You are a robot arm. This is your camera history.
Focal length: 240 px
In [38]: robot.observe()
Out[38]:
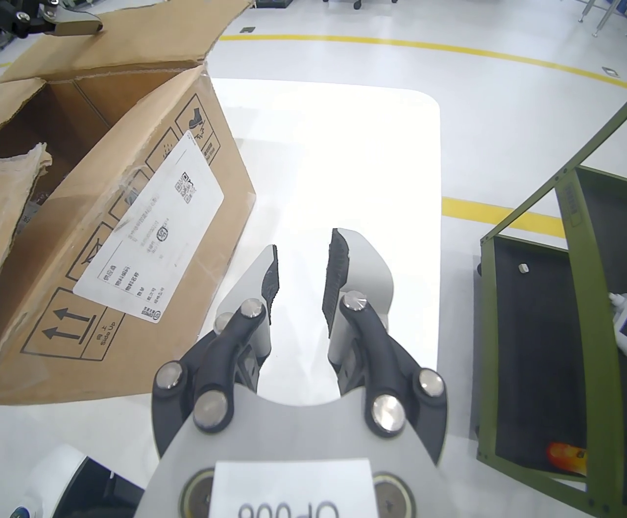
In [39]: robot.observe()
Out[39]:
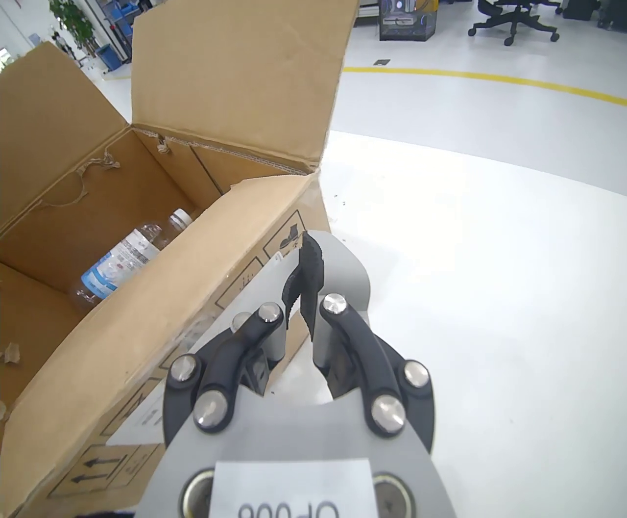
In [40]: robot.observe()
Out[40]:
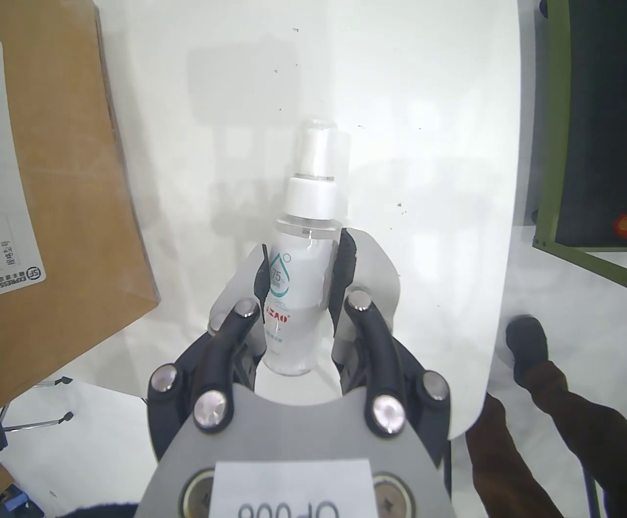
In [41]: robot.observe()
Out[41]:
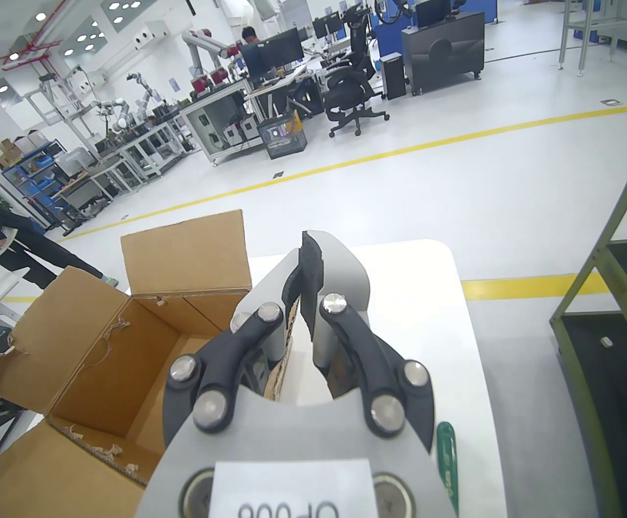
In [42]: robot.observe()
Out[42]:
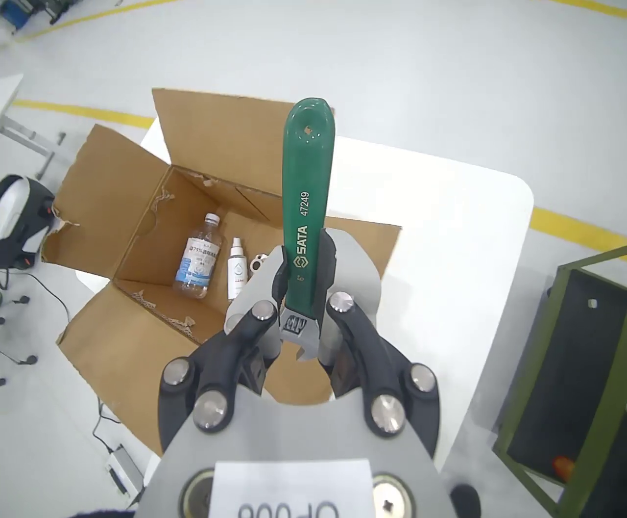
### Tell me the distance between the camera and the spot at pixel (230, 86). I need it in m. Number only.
1.55

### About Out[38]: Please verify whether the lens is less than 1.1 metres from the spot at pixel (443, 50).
no

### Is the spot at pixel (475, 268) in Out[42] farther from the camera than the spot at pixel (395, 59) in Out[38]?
no

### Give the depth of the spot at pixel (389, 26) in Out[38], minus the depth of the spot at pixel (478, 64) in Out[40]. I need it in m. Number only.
1.70

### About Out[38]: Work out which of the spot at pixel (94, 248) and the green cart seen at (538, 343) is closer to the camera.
spot at pixel (94, 248)

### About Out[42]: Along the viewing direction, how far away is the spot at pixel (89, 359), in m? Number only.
0.32

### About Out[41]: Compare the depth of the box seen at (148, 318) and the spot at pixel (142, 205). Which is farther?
spot at pixel (142, 205)

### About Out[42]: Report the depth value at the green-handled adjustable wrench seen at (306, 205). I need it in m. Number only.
0.12

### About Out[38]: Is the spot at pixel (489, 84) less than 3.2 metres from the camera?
yes

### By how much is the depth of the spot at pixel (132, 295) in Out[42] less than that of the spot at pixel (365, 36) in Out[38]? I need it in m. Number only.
1.37

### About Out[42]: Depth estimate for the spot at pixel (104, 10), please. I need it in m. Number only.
2.58

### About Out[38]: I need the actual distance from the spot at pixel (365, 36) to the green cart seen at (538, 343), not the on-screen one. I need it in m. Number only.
2.26

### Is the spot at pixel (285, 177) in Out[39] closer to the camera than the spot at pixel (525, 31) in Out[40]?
yes

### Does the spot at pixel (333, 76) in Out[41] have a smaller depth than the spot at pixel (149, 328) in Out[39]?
no

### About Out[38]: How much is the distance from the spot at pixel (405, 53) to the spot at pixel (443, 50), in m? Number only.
0.30

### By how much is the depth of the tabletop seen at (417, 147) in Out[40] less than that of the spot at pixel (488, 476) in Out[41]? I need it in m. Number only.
0.11

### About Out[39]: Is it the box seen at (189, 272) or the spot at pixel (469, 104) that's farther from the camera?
spot at pixel (469, 104)

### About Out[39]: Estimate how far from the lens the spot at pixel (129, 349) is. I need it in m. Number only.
0.12

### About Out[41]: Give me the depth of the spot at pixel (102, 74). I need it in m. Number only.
5.07

